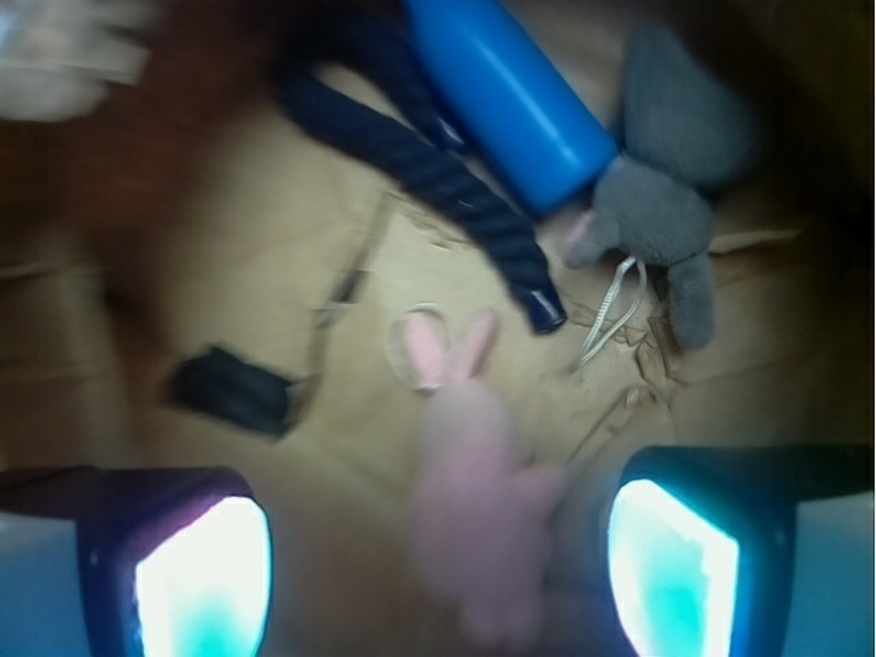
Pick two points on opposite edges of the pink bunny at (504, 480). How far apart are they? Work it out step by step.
Physical size ≈ 4.6 cm
Edges: (415, 484), (565, 478)
Size in pixels = √((565 - 415)² + (484 - 478)²) = 150 px
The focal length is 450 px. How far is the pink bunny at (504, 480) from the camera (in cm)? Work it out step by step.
Distance = focal length × physical size / size in pixels = 450 × 4.6 / 150 = 13.8 cm
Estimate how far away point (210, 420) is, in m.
0.170
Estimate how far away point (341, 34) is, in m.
0.168
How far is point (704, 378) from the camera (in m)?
0.147
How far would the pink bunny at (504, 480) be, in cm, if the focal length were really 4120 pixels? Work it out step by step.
Distance = focal length × physical size / size in pixels = 4120 × 4.6 / 150 = 126.3 cm
